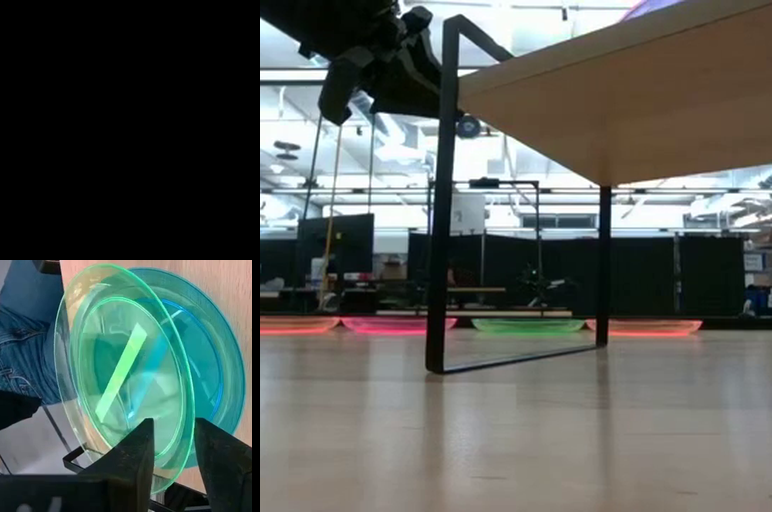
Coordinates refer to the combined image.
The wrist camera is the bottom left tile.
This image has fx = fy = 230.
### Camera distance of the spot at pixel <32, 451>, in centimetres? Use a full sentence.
Relative to the camera, the spot at pixel <32, 451> sits at a depth of 229.7 centimetres.

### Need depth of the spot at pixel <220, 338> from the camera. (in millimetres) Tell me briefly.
The depth of the spot at pixel <220, 338> is 142 millimetres.

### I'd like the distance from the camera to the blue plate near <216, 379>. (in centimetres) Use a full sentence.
In this image, the depth of the blue plate near <216, 379> is roughly 14.6 centimetres.

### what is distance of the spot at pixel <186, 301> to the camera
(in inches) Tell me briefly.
The spot at pixel <186, 301> sits 5.8 inches from the camera.

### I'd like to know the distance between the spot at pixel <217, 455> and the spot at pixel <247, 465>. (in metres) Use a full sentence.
A straight line from the spot at pixel <217, 455> to the spot at pixel <247, 465> would be 0.016 metres long.

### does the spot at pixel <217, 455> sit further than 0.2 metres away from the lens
no

